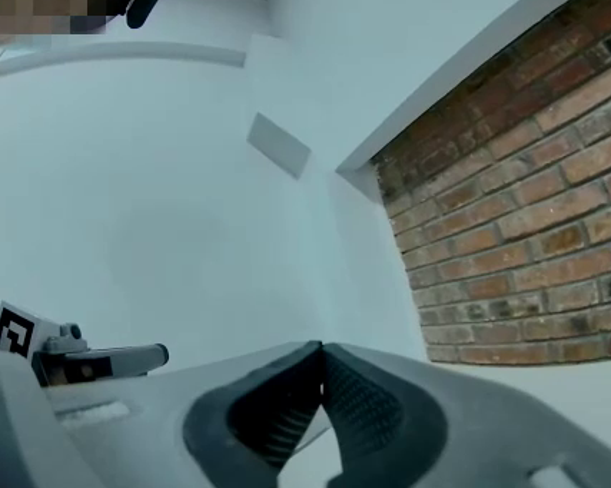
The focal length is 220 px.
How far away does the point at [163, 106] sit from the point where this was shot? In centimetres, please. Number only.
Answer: 64.3
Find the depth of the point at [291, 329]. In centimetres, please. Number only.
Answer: 62.7
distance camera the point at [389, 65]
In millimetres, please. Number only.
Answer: 409
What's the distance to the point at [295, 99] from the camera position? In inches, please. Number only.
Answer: 27.3
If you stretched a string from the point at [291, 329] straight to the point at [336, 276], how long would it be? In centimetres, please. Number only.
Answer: 21.0
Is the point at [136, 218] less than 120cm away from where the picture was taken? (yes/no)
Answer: Yes
